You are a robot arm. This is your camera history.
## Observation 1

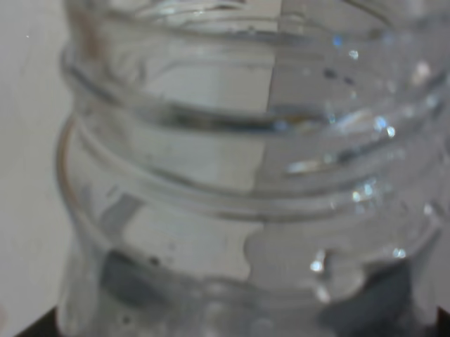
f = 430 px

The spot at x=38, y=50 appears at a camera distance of 22.3 centimetres.
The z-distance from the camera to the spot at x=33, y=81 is 22.4 centimetres.
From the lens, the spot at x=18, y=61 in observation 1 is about 21.5 centimetres away.
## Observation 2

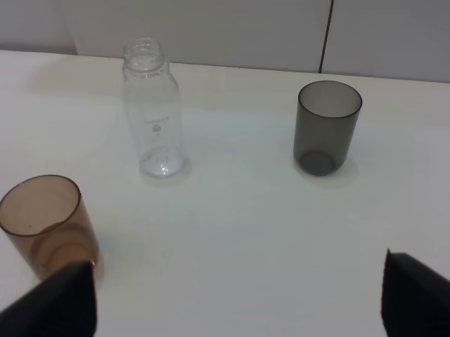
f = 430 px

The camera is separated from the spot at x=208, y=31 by 67.2 centimetres.
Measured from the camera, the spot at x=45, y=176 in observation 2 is 39.2 centimetres away.
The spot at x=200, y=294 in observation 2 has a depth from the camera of 41.9 centimetres.
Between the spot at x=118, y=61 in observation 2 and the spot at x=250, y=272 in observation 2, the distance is 44.9 centimetres.
